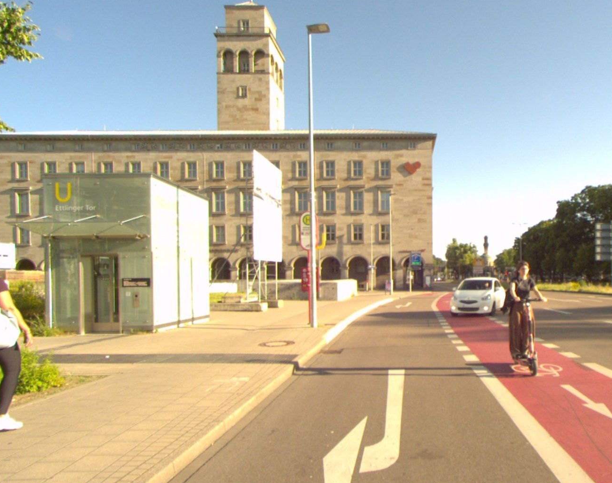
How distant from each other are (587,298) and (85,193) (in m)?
24.2

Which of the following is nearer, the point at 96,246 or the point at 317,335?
the point at 317,335

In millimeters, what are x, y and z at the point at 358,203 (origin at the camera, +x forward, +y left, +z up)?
(56670, -7305, 4914)

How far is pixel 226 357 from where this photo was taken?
30.1ft

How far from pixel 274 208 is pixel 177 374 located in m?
14.8

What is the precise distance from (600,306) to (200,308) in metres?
17.0

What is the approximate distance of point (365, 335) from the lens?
491 inches

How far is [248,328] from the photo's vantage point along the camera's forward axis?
14.2m

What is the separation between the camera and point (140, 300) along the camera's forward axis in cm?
1263

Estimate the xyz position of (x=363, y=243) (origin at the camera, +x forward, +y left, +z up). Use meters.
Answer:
(56.03, -7.80, -0.20)

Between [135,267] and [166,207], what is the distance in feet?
6.34

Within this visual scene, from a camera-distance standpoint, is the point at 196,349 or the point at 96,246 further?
the point at 96,246

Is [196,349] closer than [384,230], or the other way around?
[196,349]

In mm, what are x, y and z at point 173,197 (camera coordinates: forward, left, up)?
(14020, 3587, 1210)

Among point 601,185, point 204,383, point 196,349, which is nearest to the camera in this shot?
point 204,383

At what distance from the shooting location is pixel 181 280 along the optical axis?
556 inches

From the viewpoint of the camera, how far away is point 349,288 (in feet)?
109

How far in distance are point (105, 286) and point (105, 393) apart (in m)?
7.88

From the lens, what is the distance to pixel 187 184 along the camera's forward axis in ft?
203

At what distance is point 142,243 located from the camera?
41.7 feet

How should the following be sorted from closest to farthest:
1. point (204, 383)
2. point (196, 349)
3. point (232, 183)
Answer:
1. point (204, 383)
2. point (196, 349)
3. point (232, 183)

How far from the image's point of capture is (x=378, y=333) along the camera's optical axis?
12.6m

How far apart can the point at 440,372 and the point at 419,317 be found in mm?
9899
